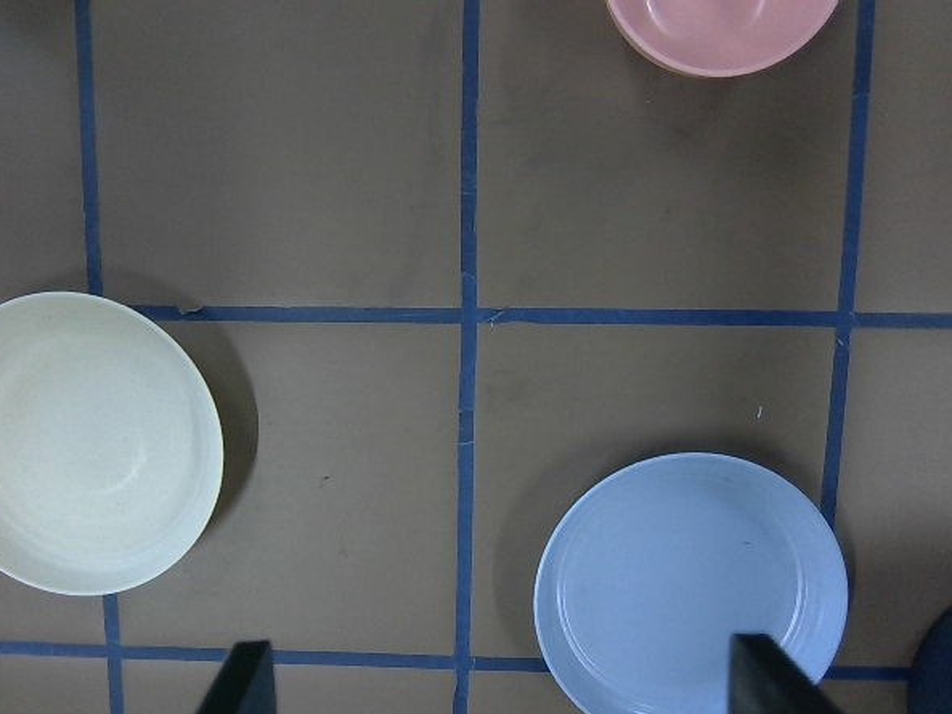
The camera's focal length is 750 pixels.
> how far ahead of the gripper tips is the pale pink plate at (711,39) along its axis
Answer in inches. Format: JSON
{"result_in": 12.4}
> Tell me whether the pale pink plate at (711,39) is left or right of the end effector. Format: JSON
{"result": "right"}
